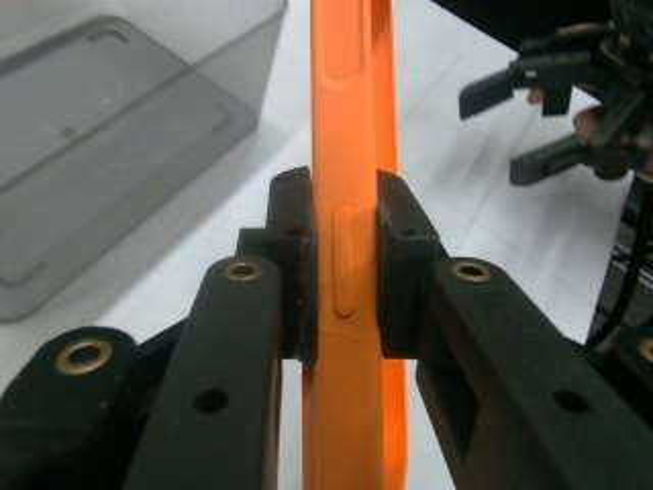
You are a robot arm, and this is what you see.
Which one is more distant from the lens: the surface at <111, 239> or the surface at <474, 160>? Answer: The surface at <474, 160>.
I'm trying to tell which is farther from the camera, the surface at <243, 168> or the case seen at <349, 254>. Answer: The surface at <243, 168>.
camera to the surface at <109, 341> distance pls Answer: Approximately 64 mm.
